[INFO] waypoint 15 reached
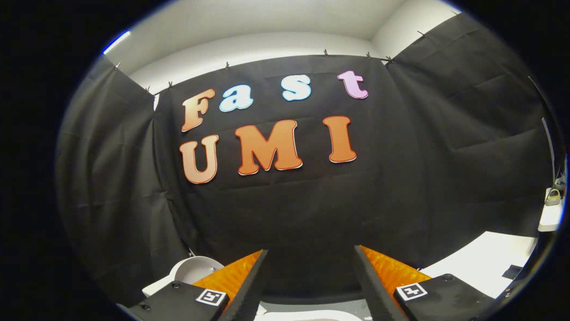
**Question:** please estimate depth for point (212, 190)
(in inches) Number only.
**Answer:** 42.1

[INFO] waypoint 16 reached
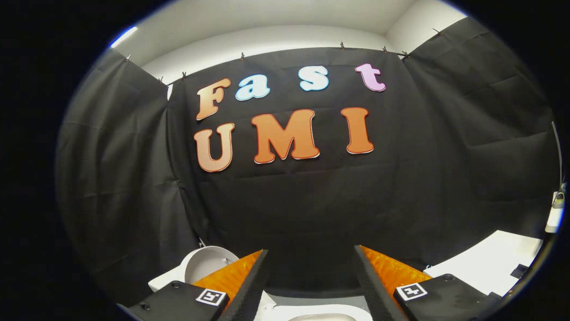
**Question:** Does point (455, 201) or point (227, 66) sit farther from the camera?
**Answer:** point (227, 66)

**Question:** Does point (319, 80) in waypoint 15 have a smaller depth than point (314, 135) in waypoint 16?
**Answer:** No

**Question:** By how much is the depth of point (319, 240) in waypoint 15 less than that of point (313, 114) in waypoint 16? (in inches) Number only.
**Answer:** 5.8

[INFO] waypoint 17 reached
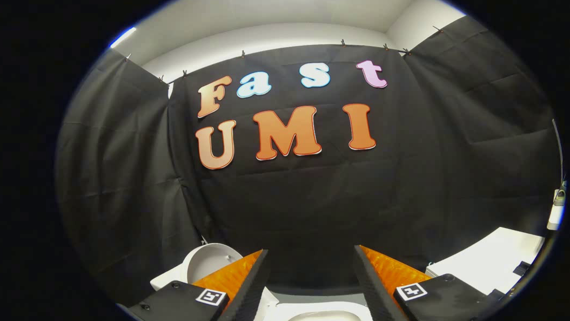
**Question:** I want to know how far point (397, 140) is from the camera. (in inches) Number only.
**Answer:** 35.9

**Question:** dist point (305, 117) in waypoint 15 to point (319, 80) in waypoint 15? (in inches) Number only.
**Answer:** 15.8

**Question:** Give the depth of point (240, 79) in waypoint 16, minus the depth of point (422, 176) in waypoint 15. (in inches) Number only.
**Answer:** 14.8

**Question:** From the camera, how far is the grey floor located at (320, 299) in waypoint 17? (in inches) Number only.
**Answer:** 32.7

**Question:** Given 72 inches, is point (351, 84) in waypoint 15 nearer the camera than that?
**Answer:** Yes

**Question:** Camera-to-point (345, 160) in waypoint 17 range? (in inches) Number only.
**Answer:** 38.0

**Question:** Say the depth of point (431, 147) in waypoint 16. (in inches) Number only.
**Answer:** 33.2

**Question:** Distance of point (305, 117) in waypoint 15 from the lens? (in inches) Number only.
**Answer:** 43.4

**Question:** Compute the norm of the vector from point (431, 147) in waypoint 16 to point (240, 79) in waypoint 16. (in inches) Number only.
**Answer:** 58.6

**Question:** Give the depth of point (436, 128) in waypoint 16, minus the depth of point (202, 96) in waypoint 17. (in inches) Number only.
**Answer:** -17.8

